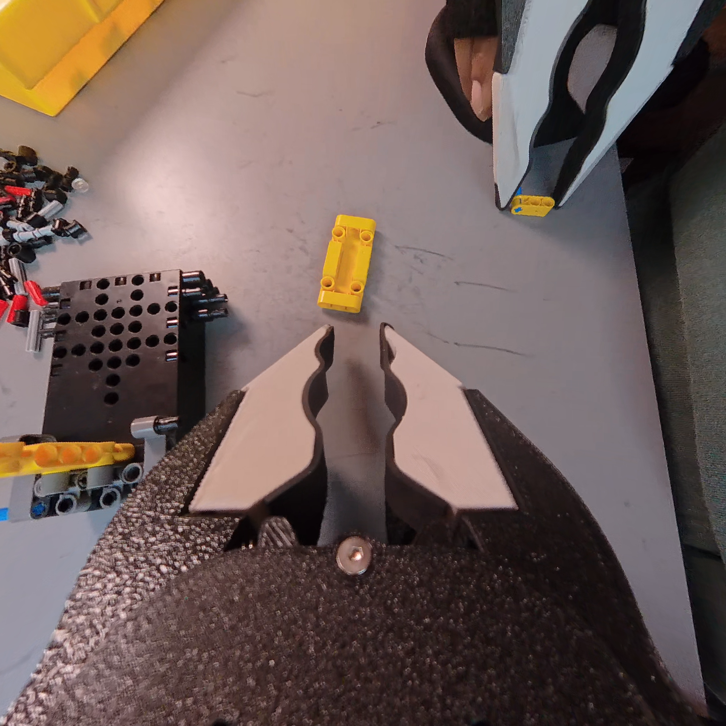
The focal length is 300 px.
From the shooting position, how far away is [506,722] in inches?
1.45

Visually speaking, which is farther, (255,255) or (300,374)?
(255,255)

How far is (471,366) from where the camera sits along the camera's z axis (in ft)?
0.536

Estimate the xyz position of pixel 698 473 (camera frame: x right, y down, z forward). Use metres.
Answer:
(0.165, 0.054, 0.150)

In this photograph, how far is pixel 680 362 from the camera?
15.6 cm

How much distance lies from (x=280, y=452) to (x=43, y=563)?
0.154 meters

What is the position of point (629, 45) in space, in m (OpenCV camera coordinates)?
(0.116, -0.139, 0.133)

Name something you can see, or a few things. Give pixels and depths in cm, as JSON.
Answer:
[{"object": "black perforated assembly", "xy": [118, 345], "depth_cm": 14.2}, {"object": "grey table", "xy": [275, 137], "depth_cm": 19.9}, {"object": "hollow rectangular building block", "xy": [348, 264], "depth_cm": 17.3}]

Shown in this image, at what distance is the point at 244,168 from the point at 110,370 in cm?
14.4

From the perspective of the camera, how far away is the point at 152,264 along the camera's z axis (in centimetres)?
17.5

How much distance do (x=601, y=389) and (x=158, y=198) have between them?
0.911 feet

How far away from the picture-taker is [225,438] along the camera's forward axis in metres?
0.079

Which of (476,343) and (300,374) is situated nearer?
(300,374)

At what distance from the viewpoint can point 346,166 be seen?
7.67 inches

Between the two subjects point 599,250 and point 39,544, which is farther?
point 599,250

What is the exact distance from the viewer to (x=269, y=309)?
0.170 m

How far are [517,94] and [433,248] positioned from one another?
7.5 cm

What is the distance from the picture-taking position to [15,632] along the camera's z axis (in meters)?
0.130
